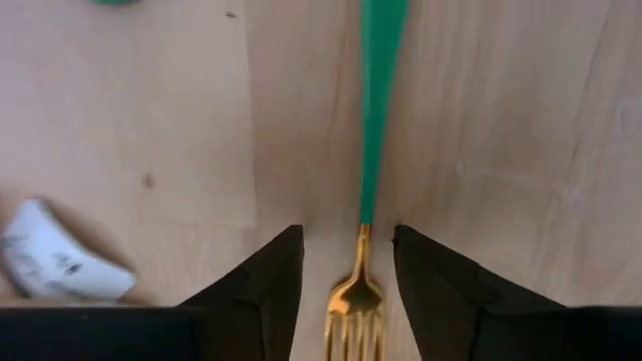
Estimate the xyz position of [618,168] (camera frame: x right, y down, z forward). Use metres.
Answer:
(0.084, -0.004, 0.091)

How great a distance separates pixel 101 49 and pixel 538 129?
12.6cm

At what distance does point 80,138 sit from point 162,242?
0.042 meters

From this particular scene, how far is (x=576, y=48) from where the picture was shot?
82mm

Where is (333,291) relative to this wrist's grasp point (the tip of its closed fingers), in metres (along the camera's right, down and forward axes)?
(-0.007, 0.018, 0.004)

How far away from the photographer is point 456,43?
3.32 inches

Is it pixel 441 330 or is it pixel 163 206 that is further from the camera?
pixel 163 206

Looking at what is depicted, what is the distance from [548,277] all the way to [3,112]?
18.1 centimetres

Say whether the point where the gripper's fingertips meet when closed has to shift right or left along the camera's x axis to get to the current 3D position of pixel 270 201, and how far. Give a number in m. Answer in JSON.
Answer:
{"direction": "left", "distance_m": 0.027}

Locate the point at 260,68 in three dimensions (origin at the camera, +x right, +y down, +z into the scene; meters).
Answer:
(-0.018, -0.032, 0.091)

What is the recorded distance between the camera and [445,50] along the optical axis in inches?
3.35

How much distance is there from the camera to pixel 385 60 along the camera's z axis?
87mm

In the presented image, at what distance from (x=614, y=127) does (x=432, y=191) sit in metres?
0.051

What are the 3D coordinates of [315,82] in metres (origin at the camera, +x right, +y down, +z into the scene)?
(-0.002, -0.028, 0.091)

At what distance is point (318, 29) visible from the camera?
0.086 metres

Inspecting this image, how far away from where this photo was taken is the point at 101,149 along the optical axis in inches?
4.02

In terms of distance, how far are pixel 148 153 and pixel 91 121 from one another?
0.020 meters

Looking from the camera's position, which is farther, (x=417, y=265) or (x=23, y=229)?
(x=23, y=229)

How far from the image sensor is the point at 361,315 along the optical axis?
0.378 ft

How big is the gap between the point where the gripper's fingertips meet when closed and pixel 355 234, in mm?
5

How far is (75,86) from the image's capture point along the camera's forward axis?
0.096 meters

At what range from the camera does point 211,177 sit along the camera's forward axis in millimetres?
103

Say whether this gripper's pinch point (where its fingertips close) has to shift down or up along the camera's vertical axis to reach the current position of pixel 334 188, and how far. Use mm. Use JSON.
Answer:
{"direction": "up", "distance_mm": 18}

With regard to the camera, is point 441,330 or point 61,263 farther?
point 61,263

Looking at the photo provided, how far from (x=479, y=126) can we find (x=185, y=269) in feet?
0.351
